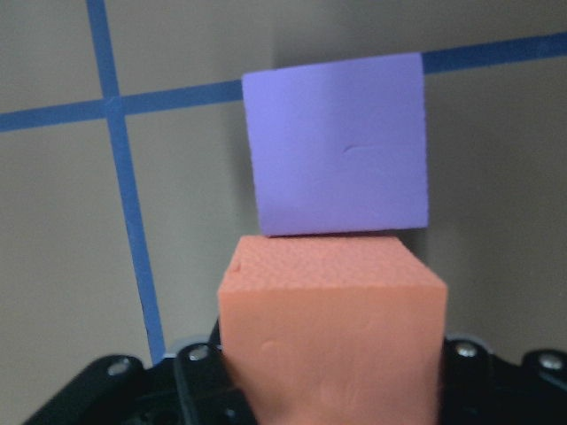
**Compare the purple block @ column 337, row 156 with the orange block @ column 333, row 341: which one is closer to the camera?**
Closer: the orange block

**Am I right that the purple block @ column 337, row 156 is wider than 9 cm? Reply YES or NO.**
NO

